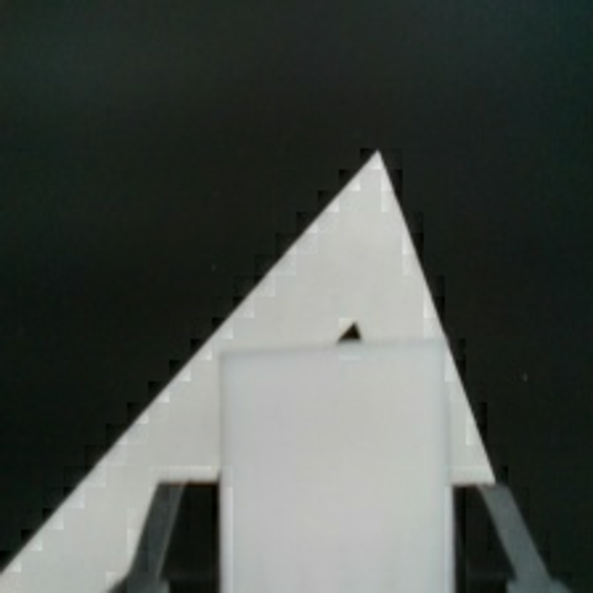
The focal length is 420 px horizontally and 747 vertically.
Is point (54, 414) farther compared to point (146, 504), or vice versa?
point (54, 414)

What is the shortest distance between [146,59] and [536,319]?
15.0cm

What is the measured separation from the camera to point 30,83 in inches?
6.03

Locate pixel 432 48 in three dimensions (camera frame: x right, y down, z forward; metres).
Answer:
(0.047, -0.049, 0.149)

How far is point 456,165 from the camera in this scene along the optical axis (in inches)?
5.93

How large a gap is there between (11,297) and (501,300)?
0.591 ft

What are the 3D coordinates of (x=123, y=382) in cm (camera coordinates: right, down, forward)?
(-6.6, 1.9, 15.6)

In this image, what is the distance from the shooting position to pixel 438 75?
15.0cm

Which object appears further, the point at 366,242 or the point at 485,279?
the point at 485,279

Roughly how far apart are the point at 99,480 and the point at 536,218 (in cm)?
15.4

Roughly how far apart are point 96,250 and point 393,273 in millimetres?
107

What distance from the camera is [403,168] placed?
151 millimetres

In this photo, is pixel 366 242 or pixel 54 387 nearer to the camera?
pixel 366 242

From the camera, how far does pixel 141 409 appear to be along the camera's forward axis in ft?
0.512

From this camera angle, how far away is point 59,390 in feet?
0.514

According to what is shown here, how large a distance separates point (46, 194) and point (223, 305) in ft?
0.227

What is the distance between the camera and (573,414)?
15.2cm

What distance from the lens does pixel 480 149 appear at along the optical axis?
0.493 ft

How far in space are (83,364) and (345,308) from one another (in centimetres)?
10.0

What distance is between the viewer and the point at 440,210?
151 millimetres

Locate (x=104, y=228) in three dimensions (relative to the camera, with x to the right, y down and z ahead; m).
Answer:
(-0.072, -0.013, 0.154)
